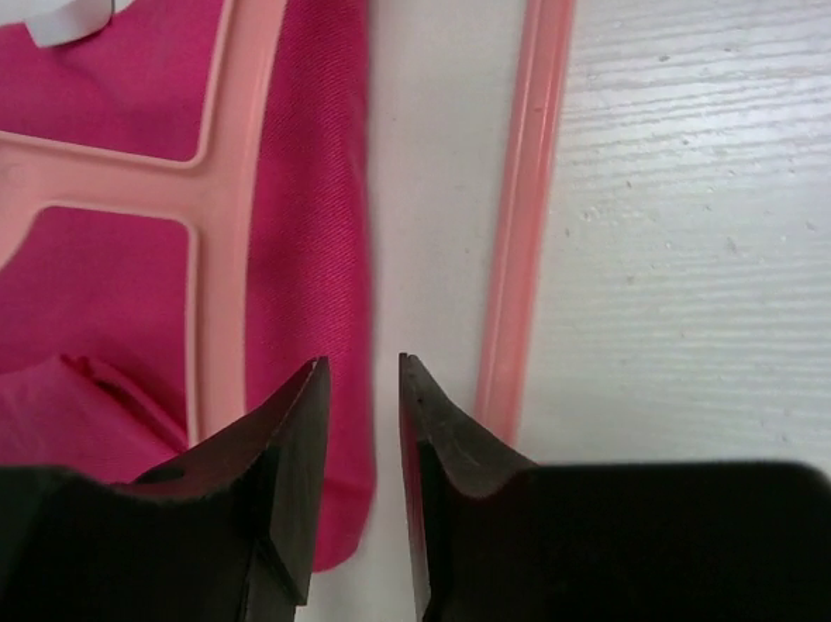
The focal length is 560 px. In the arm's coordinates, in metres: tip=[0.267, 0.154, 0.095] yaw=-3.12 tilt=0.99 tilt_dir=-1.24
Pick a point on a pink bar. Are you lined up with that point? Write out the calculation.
Pink bar: pixel (547, 17)
Going straight down, the gripper lands at: (446, 354)
Offset right in the image: about 0.042 m
Offset up in the image: about 0.119 m
Image right, in the arm's axes = (cos(yaw), sin(yaw)) = (cos(-3.12), sin(-3.12)) = (-1.000, -0.022)
Image up, in the arm's axes = (-sin(yaw), cos(yaw)) = (0.022, -1.000)
Move = offset right * image right + offset up * image up = 0.042 * (-1.000, -0.022) + 0.119 * (0.022, -1.000) = (-0.039, -0.120) m
Target = tip + move = (0.267, 0.154) + (-0.039, -0.120) = (0.228, 0.034) m
Length of the move = sqrt((-0.039)^2 + (-0.120)^2) = 0.126 m
Lined up (within 0.02 m)? 0.126 >= 0.02, so no
